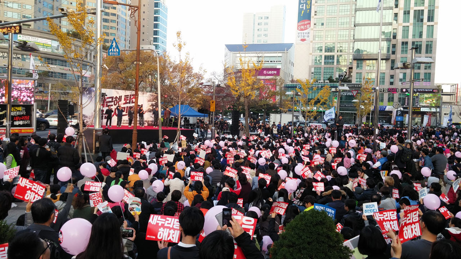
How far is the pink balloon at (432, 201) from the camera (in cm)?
578.5
